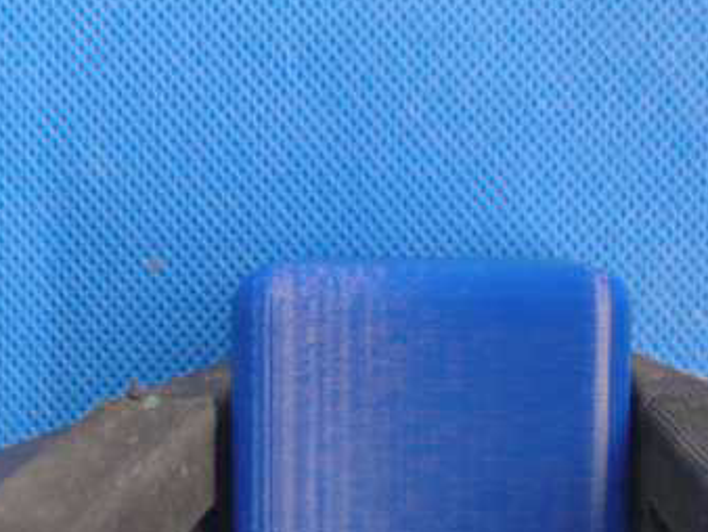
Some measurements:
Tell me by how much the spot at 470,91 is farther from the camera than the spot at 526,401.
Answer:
4 centimeters
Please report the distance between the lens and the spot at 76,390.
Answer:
18 centimeters
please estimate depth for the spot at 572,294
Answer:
14 centimeters
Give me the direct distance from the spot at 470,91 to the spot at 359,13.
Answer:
2 centimeters
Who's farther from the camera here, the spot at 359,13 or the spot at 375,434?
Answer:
The spot at 359,13
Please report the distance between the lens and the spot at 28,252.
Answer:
18 centimeters
